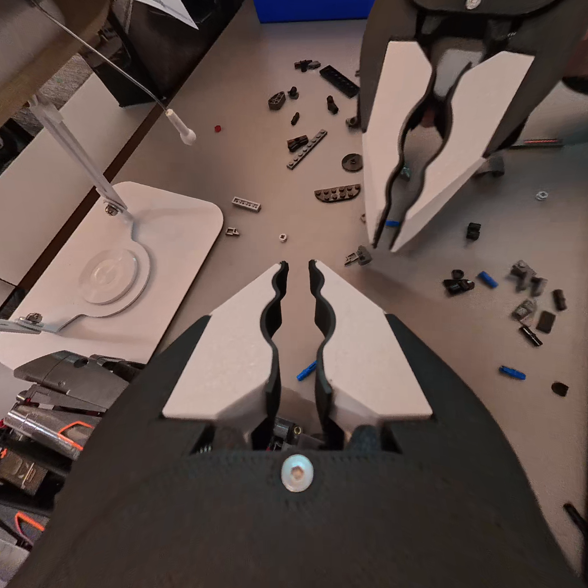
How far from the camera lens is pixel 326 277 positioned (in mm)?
116

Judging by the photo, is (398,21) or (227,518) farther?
(398,21)

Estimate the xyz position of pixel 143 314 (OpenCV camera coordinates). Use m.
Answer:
(-0.142, 0.019, 0.254)

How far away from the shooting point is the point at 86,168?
22.4 cm

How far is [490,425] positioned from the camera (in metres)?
0.060

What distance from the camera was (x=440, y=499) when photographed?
0.150ft

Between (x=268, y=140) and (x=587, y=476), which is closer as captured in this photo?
(x=587, y=476)

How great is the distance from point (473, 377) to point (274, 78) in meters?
0.418

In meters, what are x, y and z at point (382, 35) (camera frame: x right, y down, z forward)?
(0.045, -0.131, 0.130)

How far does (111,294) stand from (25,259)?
0.476ft

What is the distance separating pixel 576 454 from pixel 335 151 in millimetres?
324

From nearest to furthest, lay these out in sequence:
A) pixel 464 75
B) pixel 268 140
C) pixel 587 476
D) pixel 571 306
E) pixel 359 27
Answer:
pixel 464 75, pixel 587 476, pixel 571 306, pixel 268 140, pixel 359 27

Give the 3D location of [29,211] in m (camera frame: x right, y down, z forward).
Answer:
(-0.329, -0.103, 0.335)

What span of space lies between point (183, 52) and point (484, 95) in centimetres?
42.8

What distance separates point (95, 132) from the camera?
0.370 metres

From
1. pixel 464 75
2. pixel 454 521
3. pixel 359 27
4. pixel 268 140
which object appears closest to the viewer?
pixel 454 521

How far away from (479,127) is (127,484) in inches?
7.25

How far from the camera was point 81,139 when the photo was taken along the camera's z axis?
0.369 metres

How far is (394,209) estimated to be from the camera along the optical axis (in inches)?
10.00

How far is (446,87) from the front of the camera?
0.468ft

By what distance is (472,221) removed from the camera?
237 millimetres

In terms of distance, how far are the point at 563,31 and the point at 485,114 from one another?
0.035 meters
